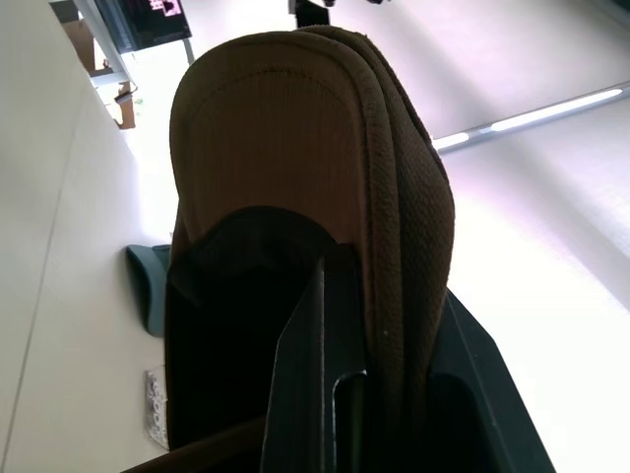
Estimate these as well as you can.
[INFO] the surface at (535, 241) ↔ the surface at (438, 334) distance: 915 mm.
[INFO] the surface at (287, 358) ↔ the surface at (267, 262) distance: 76 mm.
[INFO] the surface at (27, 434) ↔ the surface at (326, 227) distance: 331 mm.
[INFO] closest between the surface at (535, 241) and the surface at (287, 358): The surface at (287, 358).
